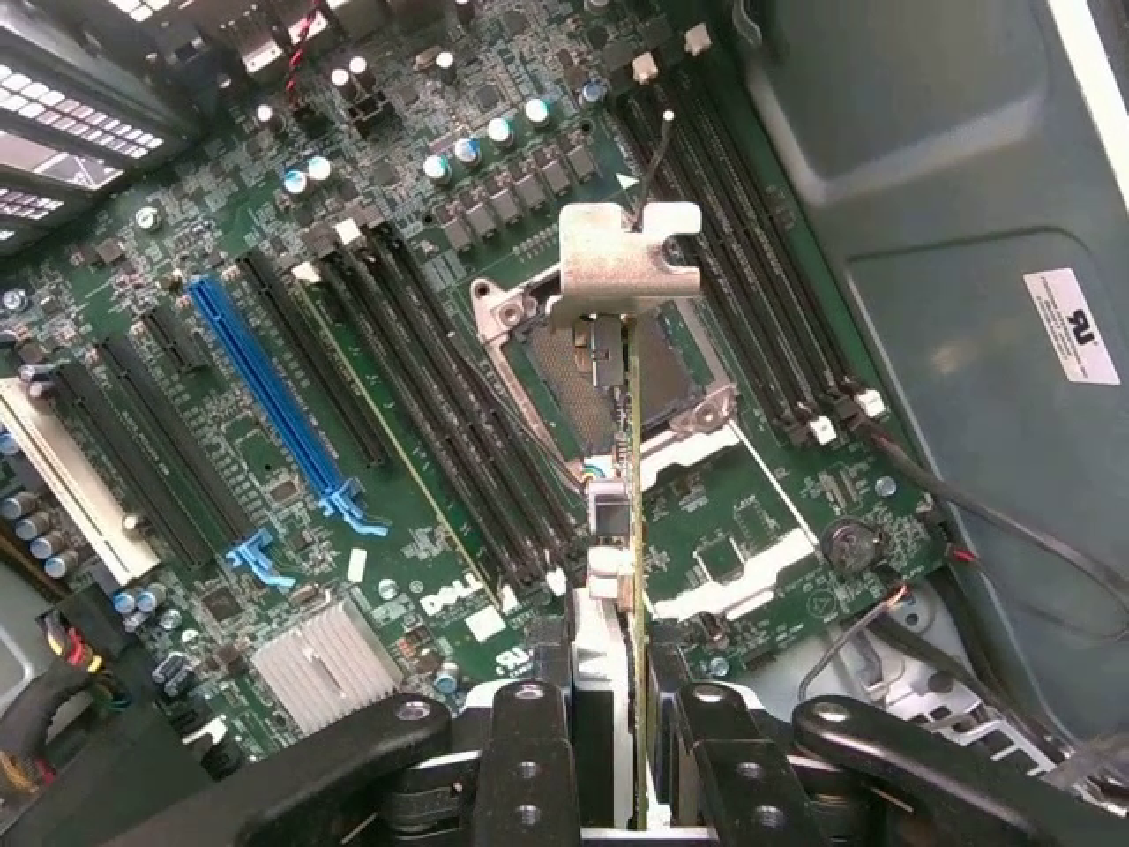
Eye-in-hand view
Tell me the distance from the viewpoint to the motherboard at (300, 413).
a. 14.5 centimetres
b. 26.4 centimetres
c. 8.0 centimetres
b. 26.4 centimetres
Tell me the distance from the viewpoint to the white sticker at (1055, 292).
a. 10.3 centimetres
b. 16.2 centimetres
b. 16.2 centimetres
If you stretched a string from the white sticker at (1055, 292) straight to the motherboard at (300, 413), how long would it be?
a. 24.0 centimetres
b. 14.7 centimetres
a. 24.0 centimetres
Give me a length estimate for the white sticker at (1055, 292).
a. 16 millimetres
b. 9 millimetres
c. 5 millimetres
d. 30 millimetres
d. 30 millimetres
